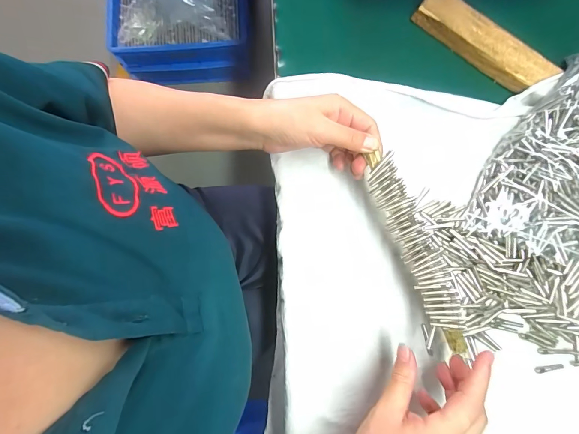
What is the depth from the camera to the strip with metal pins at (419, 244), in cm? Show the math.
Edges: (370, 152), (467, 358)
Actual size across the view ≈ 20.5 cm
Apparent size = √((467 - 370)² + (358 - 152)²) = 228 px
Focal length ≈ 340 px
Distance = focal length · actual size / apparent size = 340 · 20.5 / 228 = 30.6 cm
